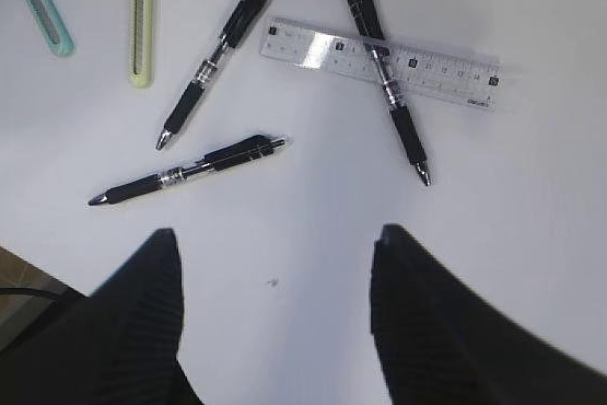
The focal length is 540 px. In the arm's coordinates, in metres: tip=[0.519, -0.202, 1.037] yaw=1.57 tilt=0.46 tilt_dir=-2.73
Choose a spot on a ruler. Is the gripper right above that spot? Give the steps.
Ruler: pixel (457, 78)
Where the gripper would land: (337, 161)
Error right in the picture ≈ 0.079 m
Error up in the picture ≈ 0.056 m
Picture right, in the arm's axes = (cos(yaw), sin(yaw)) = (cos(1.57), sin(1.57)) = (0.001, 1.000)
Picture up, in the arm's axes = (-sin(yaw), cos(yaw)) = (-1.000, 0.001)
Move = error right * picture right + error up * picture up = 0.079 * (0.001, 1.000) + 0.056 * (-1.000, 0.001) = (-0.056, 0.079) m
Goal = tip + move = (0.519, -0.202) + (-0.056, 0.079) = (0.463, -0.123) m
Length of the move = sqrt((-0.056)^2 + 0.079^2) = 0.097 m
Lined up (within 0.02 m)? 0.097 >= 0.02, so no
